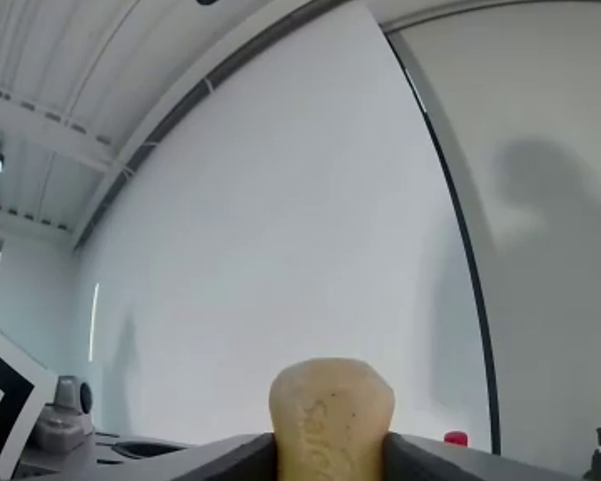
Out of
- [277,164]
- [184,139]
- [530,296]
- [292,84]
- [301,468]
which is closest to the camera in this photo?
[301,468]

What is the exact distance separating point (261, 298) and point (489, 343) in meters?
0.553

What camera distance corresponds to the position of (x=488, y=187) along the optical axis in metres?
0.607

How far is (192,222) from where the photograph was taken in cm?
107.7

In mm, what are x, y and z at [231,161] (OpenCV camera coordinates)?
(-286, -334, 1066)

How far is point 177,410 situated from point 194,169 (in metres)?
1.103

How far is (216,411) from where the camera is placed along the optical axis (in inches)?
24.90

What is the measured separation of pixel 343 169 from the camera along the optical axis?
2.219ft

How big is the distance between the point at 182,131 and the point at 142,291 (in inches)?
43.53

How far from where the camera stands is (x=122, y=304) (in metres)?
1.364

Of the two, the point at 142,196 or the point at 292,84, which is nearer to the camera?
the point at 292,84

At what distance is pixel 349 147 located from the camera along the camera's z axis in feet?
2.276

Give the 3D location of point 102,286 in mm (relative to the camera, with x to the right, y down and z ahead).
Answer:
(-1640, 288, 1816)

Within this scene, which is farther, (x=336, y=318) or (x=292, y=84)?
(x=292, y=84)

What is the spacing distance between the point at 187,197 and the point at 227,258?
549mm

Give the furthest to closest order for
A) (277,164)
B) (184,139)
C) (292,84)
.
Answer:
(184,139), (292,84), (277,164)

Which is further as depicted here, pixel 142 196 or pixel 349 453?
pixel 142 196

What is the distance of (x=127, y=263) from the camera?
150.8 centimetres

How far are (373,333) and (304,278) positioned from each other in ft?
0.729

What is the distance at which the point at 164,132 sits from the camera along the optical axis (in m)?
1.948

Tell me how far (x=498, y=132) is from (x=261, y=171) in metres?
0.774

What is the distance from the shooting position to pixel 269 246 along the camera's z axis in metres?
0.729

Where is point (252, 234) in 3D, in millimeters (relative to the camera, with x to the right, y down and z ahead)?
(-147, -20, 794)
